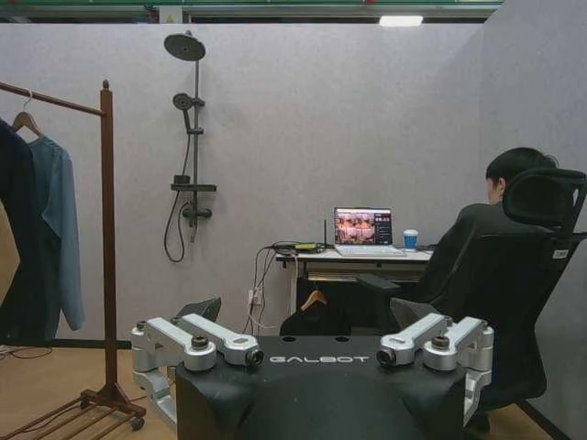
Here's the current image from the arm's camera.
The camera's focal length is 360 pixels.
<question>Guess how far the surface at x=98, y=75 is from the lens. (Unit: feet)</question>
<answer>7.6</answer>
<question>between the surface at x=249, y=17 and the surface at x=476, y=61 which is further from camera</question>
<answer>surface at x=249, y=17</answer>
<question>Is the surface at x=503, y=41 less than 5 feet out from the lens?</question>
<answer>No</answer>
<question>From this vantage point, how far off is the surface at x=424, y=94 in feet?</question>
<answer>7.4</answer>
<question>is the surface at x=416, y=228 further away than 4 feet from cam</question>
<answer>Yes</answer>
